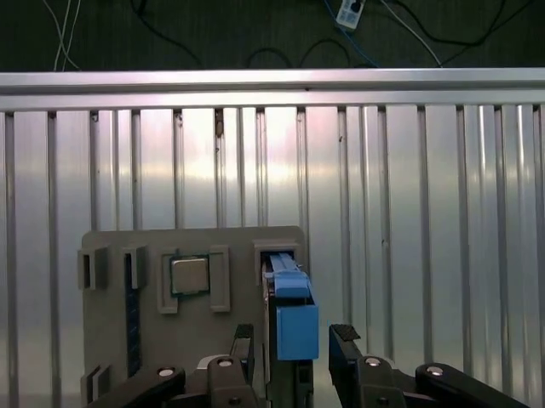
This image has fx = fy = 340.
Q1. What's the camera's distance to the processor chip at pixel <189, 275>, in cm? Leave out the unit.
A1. 30.5

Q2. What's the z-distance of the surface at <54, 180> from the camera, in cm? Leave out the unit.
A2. 32.3

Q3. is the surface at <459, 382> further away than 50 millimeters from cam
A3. Yes

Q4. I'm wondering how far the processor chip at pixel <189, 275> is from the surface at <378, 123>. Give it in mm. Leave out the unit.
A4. 234

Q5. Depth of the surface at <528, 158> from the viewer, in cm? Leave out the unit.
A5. 33.5

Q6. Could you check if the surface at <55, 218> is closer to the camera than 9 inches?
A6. No

